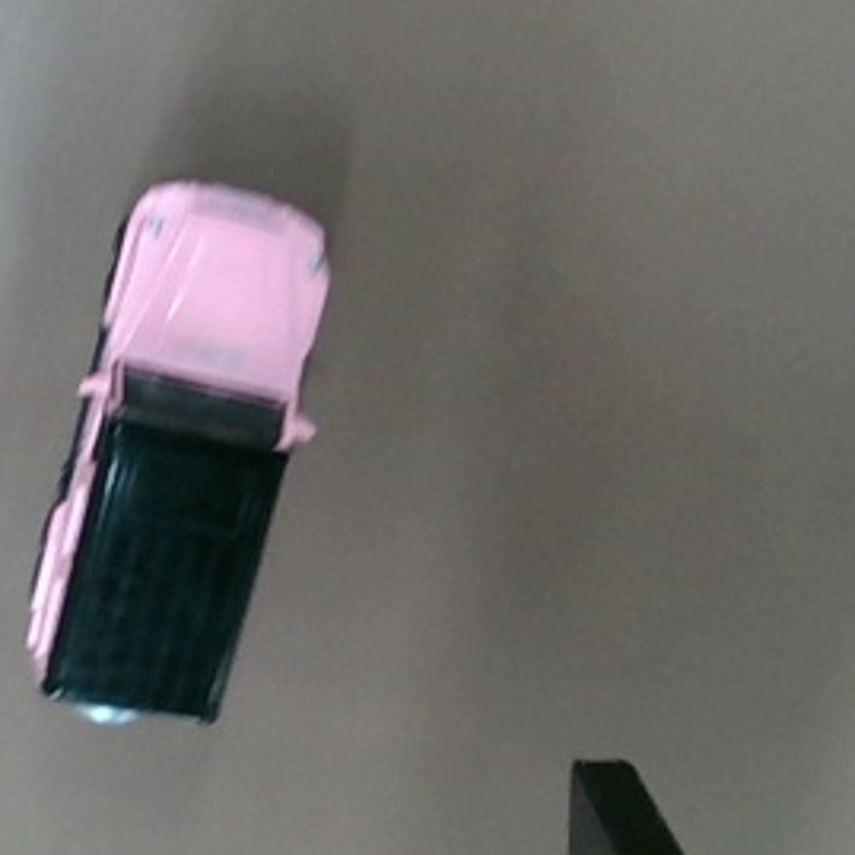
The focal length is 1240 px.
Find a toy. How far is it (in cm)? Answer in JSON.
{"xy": [189, 437], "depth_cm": 27.8}
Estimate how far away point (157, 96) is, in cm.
31.0
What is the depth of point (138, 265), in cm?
28.5
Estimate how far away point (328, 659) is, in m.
0.348
